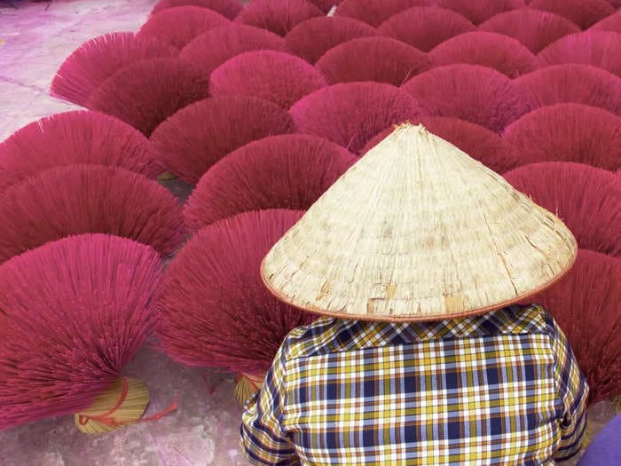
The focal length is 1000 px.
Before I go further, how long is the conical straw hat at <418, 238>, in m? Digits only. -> 0.41
